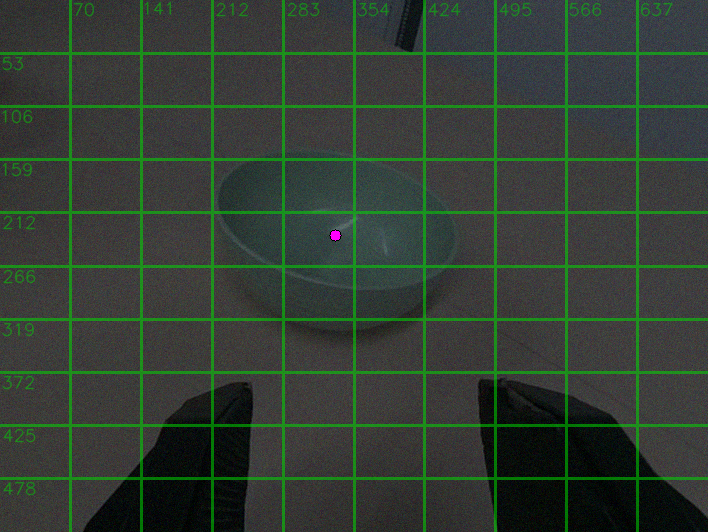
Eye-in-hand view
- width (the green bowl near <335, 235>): 13 cm.
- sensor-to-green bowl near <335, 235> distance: 34 cm.
